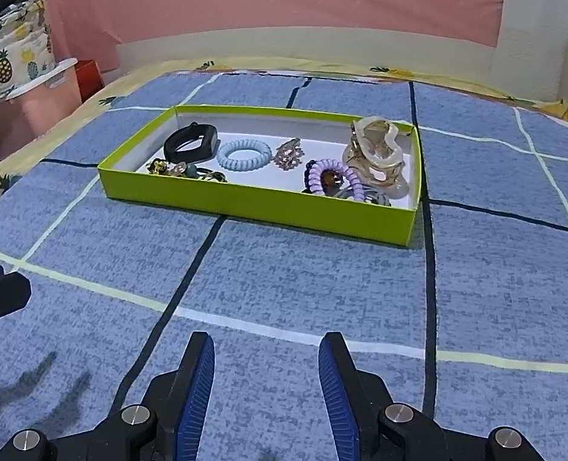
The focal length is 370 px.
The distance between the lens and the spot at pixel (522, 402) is 6.5 in.
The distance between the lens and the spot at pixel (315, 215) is 10.6 in.
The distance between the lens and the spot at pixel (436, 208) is 11.8 in.
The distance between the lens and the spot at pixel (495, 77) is 47.5 in.
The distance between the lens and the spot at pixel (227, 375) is 7.5 in.
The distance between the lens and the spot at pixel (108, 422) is 2.7 in.
